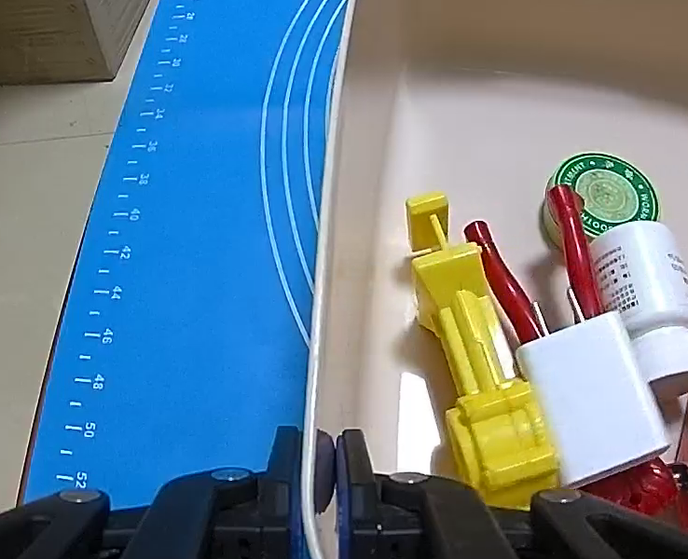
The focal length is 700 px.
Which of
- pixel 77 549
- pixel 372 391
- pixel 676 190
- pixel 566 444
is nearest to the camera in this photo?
pixel 77 549

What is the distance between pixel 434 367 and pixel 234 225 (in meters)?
0.11

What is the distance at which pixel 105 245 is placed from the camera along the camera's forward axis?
29.1cm

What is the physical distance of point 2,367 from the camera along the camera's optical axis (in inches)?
29.66

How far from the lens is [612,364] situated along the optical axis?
211mm

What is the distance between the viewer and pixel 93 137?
93.6 centimetres

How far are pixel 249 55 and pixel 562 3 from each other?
0.531 ft

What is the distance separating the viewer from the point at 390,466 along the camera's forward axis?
23.1 cm

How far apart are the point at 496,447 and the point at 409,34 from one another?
19.8cm

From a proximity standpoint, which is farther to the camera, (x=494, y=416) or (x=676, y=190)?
(x=676, y=190)

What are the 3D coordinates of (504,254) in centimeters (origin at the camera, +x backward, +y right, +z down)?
(-28.2, 6.6, -1.0)

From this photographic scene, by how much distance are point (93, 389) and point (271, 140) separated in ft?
0.46

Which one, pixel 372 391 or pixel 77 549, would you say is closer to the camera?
pixel 77 549

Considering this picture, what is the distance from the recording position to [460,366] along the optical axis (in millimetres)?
222

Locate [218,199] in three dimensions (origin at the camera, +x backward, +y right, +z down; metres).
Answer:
(-0.302, -0.055, -0.035)

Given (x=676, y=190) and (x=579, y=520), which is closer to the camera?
(x=579, y=520)

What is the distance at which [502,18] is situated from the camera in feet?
1.03

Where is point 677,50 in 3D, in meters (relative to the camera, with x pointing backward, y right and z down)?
(-0.312, 0.170, -0.116)

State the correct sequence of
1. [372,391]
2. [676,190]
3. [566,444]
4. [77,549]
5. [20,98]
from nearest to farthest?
[77,549]
[566,444]
[372,391]
[676,190]
[20,98]

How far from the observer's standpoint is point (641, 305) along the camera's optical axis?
22.9cm

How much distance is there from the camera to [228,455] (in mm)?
242

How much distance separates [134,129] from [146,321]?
10.9 cm

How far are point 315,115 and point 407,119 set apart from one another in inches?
1.76
